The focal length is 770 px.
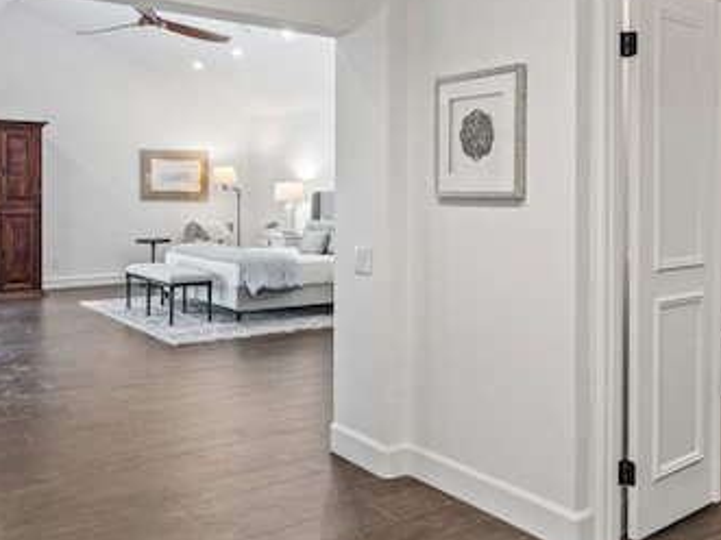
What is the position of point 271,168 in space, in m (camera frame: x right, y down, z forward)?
(-1.35, -1.56, 11.88)

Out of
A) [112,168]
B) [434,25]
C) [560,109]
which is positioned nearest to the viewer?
[560,109]

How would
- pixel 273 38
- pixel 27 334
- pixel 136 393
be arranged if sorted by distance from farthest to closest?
pixel 273 38 > pixel 27 334 > pixel 136 393

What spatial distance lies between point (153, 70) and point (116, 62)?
0.54 meters

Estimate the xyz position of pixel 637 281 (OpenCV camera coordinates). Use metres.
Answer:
(1.01, 0.04, 2.78)

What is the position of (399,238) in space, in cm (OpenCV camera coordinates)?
(18, -15, 350)

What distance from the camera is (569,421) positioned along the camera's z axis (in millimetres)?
2782

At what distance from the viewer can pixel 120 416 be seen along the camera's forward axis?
460 centimetres

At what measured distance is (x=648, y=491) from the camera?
286 centimetres

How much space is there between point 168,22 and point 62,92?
4029mm

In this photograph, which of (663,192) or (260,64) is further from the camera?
(260,64)

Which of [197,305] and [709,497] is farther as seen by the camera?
[197,305]

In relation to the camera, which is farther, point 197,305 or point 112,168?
point 112,168

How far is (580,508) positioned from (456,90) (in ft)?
5.57

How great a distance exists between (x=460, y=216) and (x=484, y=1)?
0.88 m

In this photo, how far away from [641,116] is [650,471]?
4.31 ft

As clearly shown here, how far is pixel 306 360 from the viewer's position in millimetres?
6103

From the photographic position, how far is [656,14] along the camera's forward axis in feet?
9.08

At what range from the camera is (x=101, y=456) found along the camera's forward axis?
3931 millimetres

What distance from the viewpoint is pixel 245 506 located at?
328cm

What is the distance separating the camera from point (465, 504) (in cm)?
323

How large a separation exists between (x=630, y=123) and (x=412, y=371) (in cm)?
148

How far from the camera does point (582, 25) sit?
8.79 ft
